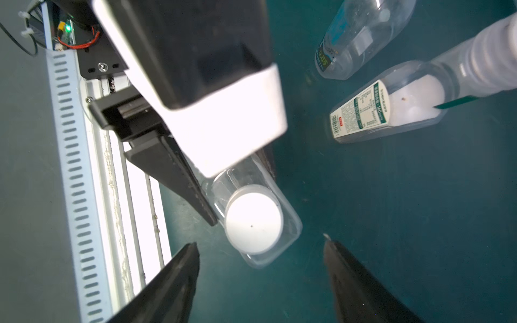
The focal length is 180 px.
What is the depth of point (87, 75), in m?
0.27
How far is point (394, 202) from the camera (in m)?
0.30
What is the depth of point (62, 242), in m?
0.26
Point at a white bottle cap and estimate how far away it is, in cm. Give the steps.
Pixel: (254, 219)
Edge pixels: (224, 219), (283, 219)
Span in the image = 283 - 224 = 59 px
Real span ≈ 3.6 cm
Depth = focal length · real span / span in the image = 180 · 3.6 / 59 = 11.0 cm
